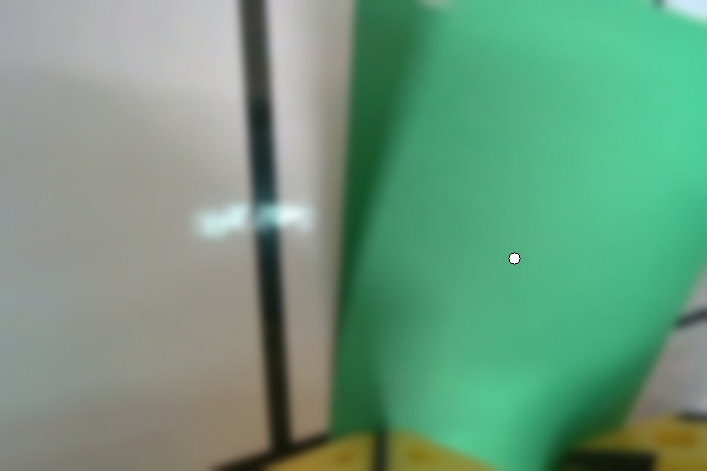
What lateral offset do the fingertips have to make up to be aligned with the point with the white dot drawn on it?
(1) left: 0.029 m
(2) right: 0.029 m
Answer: (2) right: 0.029 m
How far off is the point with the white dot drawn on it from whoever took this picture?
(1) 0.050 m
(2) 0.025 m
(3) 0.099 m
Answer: (3) 0.099 m
